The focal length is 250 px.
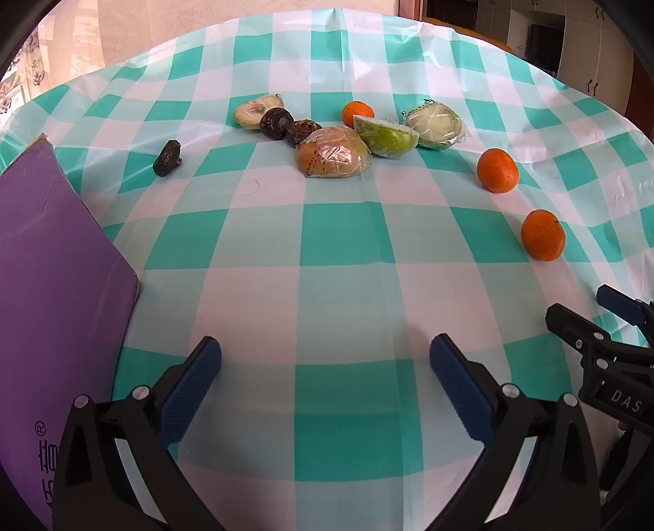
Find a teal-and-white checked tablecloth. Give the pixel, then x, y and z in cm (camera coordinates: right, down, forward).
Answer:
[343,229], at (1.2, -2.6, 16.4)

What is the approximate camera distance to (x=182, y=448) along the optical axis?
0.083 meters

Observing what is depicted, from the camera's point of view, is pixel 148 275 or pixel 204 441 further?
pixel 148 275

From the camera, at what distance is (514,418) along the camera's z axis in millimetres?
48

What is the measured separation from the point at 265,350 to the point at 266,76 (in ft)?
1.140

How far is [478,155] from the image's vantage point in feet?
0.804

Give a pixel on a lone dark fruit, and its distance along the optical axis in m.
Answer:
(166, 158), 0.205 m

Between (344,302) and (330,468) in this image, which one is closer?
(330,468)

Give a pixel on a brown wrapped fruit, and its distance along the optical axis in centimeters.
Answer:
(333, 153), 18.6 centimeters

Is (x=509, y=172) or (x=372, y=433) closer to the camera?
(x=372, y=433)

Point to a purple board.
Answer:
[53,294]

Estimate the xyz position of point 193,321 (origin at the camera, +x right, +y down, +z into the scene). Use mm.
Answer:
(-74, 29, 125)

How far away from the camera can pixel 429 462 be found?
0.266ft

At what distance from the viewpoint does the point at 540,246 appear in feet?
0.450

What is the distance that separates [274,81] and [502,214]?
12.77 inches

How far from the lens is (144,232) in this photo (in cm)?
16.9

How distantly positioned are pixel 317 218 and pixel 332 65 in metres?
0.274

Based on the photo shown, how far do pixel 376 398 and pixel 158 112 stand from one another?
0.387 meters

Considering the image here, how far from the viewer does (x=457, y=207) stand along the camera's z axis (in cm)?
18.1

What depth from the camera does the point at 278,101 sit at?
257 mm

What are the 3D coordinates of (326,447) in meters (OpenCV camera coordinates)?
(0.000, 0.077, 0.089)
